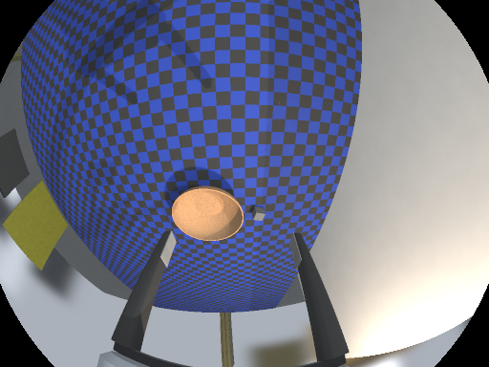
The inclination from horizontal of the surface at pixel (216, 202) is 1 deg.
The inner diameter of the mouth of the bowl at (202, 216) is 13.0 cm.
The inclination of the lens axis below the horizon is 57 deg.
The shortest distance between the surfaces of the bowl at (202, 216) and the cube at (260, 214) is 3.1 cm.
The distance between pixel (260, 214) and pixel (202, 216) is 12.1 cm.
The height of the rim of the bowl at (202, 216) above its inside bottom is 4.0 cm.
